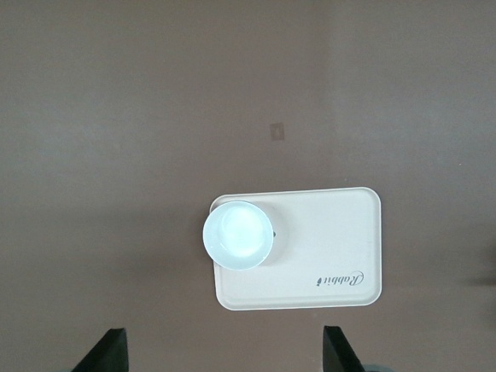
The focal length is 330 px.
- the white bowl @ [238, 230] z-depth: 59.2 cm
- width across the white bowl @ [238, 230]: 11.9 cm
